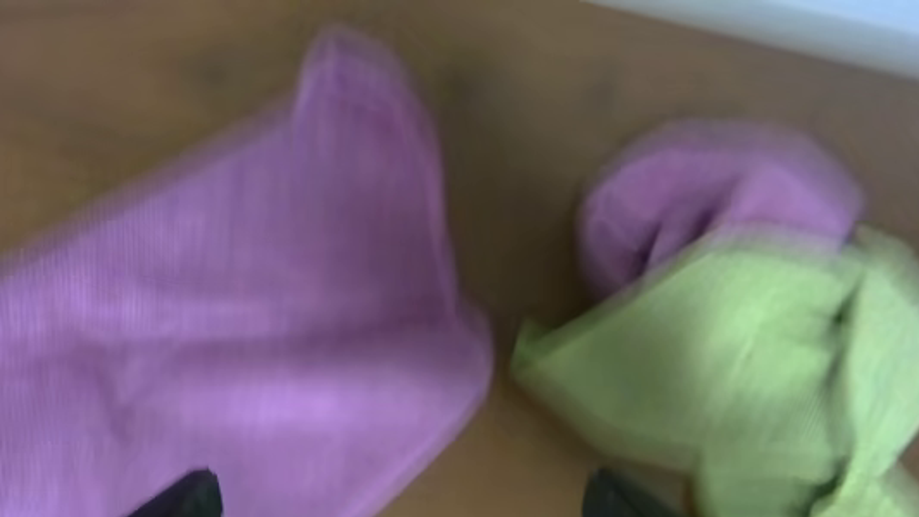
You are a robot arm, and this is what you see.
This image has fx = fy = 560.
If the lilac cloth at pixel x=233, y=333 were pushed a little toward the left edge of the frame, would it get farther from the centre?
yes
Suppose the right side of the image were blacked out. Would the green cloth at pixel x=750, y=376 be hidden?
yes
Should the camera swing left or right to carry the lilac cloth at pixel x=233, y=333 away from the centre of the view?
right
